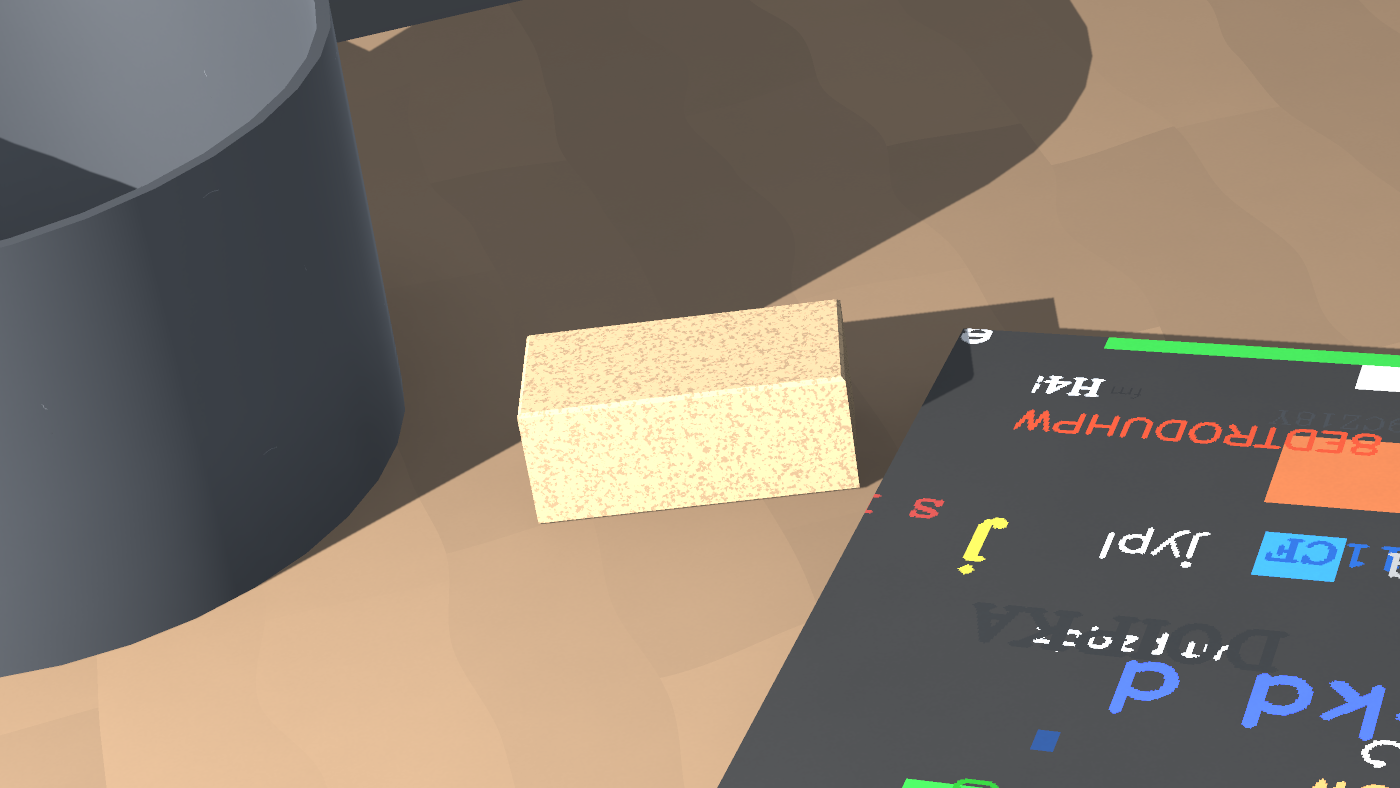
Please compare the spot at (1196,722) and the spot at (537,305) and say which is nearer to the camera.
the spot at (1196,722)
Guess how far the box @ (688,412) is from the lens.
approximately 606 mm
Camera distance of the spot at (251,573)?
approximately 615 mm
Determine whether the spot at (918,616) is positioned farther from the camera than the spot at (105,179). Return a boolean.
false
Depth reading at the spot at (322,646)?
approximately 595 mm
So how far is the box @ (688,412) from the spot at (322,646)?
approximately 88 mm
How far into the scene is the spot at (170,460), counting from the camera?
approximately 591 mm
Can you estimate how far the spot at (105,179) is from the spot at (537,305)?
approximately 113 mm
